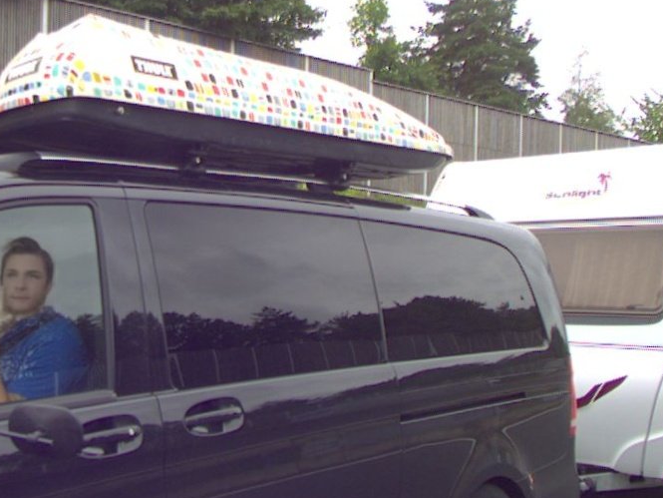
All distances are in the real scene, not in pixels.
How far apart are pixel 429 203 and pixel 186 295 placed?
4.26 feet

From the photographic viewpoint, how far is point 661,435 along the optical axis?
665cm

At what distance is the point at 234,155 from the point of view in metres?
3.67

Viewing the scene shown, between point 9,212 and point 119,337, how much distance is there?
661 mm

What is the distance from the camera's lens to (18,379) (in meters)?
3.91

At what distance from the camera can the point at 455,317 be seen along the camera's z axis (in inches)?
160

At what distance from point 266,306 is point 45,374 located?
1.15 m

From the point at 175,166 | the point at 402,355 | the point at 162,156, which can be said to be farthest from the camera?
the point at 402,355

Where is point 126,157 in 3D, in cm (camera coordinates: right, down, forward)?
(-79, -34, 375)

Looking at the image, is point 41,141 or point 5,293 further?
point 41,141

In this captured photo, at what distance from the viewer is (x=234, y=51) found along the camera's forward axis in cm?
353

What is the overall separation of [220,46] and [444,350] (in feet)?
5.06

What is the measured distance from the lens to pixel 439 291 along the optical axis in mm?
4119

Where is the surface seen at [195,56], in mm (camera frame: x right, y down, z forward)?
(-474, -647, 3439)

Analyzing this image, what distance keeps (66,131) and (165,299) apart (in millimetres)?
926

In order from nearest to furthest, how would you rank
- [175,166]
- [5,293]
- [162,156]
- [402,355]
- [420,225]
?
[5,293] < [175,166] < [162,156] < [402,355] < [420,225]

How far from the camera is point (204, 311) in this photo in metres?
3.39

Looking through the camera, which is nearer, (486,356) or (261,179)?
(261,179)

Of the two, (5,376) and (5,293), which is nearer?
(5,293)

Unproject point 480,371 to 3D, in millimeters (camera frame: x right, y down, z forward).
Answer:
(591, 488, 4291)

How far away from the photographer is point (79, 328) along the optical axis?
283 centimetres

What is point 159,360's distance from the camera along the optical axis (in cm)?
331

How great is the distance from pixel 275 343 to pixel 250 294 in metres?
0.18
